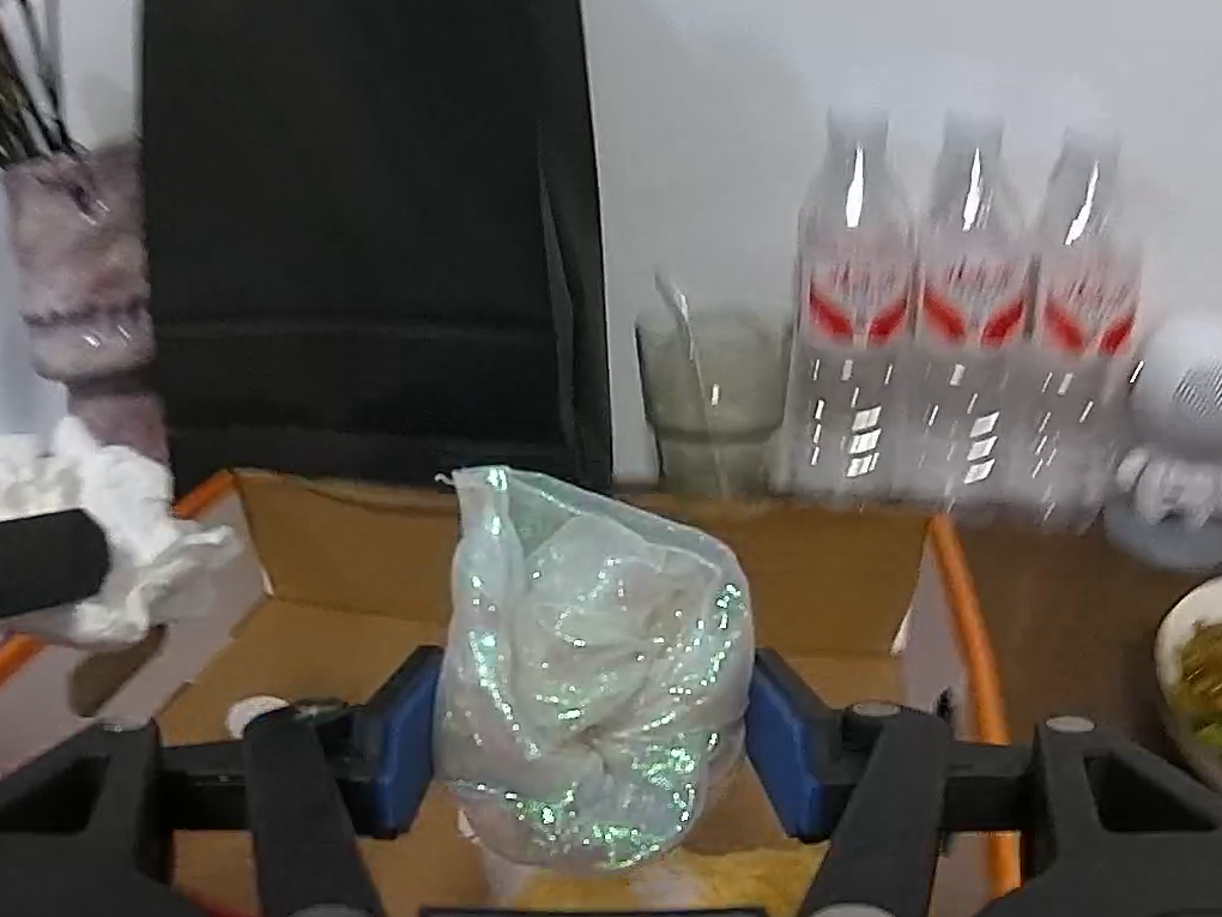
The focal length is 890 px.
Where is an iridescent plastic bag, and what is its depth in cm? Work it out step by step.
Location: (594, 682)
Endpoints: (583, 871), (608, 498)
Size in the image = sqrt((608 - 583)^2 + (871 - 498)^2) = 374 px
Physical size: about 5.6 cm
Depth = focal length * physical size / size in the image = 890 * 5.6 / 374 = 13.3 cm
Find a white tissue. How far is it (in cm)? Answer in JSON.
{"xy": [162, 557], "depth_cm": 19.1}
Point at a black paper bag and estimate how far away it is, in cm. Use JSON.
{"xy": [375, 243], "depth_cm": 43.6}
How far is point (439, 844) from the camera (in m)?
0.29
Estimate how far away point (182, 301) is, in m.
0.47
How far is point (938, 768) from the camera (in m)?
0.08
